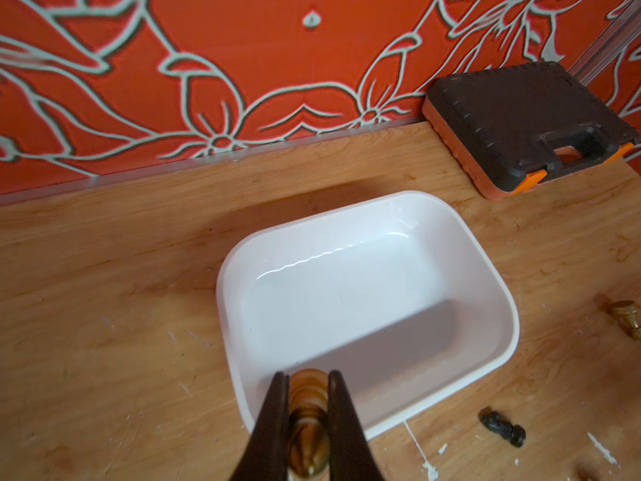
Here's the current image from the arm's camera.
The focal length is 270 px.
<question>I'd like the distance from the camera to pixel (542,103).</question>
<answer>The camera sees pixel (542,103) at a depth of 16 in.</answer>
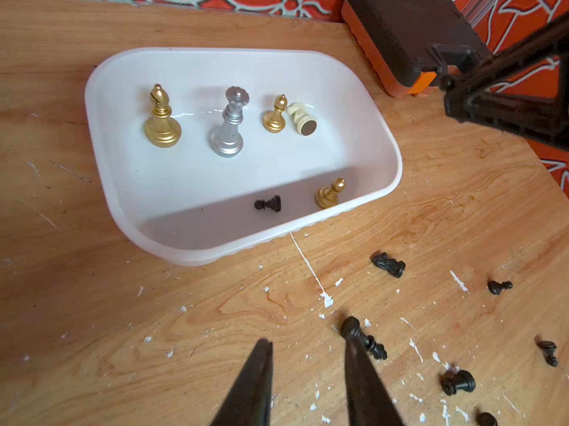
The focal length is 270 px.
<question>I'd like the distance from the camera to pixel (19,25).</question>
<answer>The camera sees pixel (19,25) at a depth of 10 in.</answer>
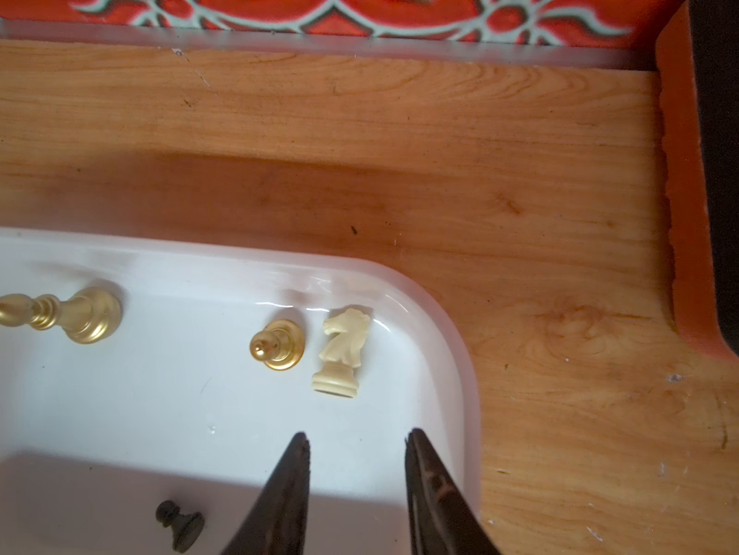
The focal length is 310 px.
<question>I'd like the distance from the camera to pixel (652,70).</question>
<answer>The camera sees pixel (652,70) at a depth of 8 in.</answer>
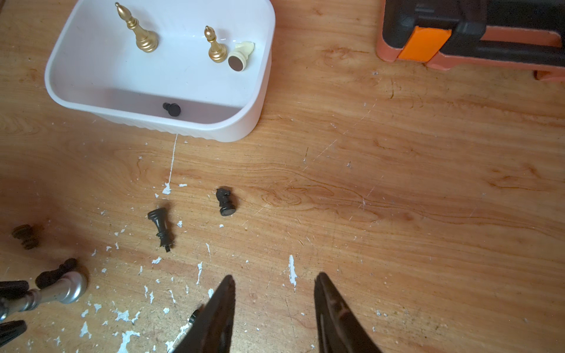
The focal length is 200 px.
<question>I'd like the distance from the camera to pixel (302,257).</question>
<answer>The camera sees pixel (302,257) at a depth of 8 in.</answer>
